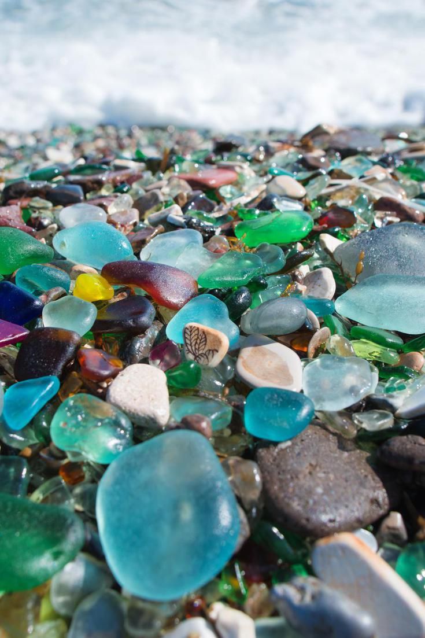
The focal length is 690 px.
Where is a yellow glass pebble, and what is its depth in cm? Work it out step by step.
Position in the image: (92, 288)
Opposite edges: (75, 284), (113, 291)
Size in the image = sqrt((113 - 75)^2 + (291 - 284)^2) = 39 px
Actual size: about 1.2 cm
Distance = focal length * actual size / size in the image = 690 * 1.2 / 39 = 21.2 cm
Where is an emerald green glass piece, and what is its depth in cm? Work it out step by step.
Position in the image: (275, 228)
Opposite edges: (235, 234), (313, 222)
Size in the image = sqrt((313 - 235)^2 + (234 - 222)^2) = 79 px
Actual size: about 2.9 cm
Distance = focal length * actual size / size in the image = 690 * 2.9 / 79 = 25.3 cm
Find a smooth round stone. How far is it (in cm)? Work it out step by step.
Position in the image: (166, 515)
Opposite edges: (159, 600), (176, 431)
Size in the image = sqrt((176 - 159)^2 + (600 - 431)^2) = 170 px
Actual size: about 3.7 cm
Distance = focal length * actual size / size in the image = 690 * 3.7 / 170 = 15.0 cm
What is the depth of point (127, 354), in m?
0.197
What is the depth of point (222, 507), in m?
0.153
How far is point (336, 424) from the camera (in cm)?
18.0
